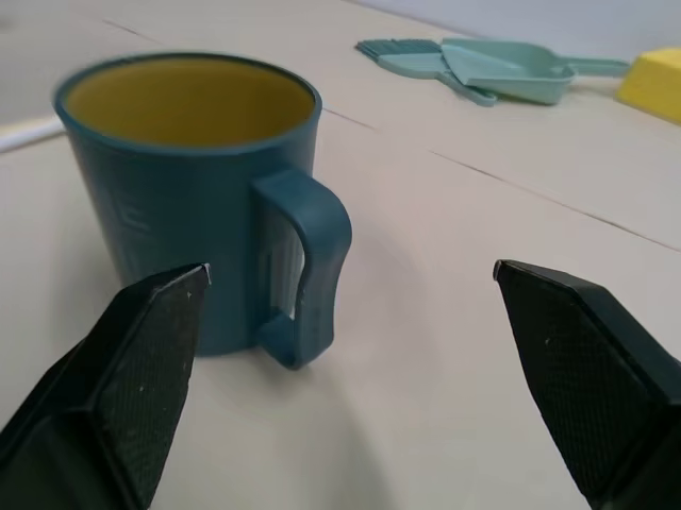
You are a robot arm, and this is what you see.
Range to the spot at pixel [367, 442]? about 0.15 m
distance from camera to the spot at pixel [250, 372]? about 0.17 m
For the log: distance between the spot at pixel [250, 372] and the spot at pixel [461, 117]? about 0.33 m
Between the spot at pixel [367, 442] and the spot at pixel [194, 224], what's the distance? about 0.10 m
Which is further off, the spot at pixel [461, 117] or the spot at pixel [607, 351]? the spot at pixel [461, 117]
